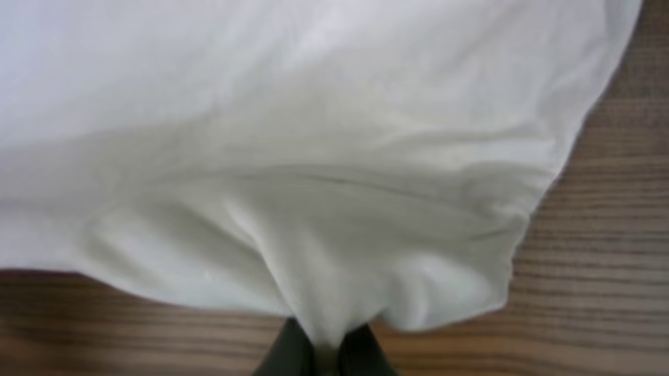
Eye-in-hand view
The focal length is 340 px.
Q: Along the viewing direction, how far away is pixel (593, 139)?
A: 15.5 centimetres
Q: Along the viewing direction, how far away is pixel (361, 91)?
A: 17.1 centimetres
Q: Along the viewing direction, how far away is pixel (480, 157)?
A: 16.3 centimetres
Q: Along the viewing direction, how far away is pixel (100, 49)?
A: 19.6 centimetres
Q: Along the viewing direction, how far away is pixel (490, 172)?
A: 16.4 centimetres
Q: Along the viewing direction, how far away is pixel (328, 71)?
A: 17.2 centimetres
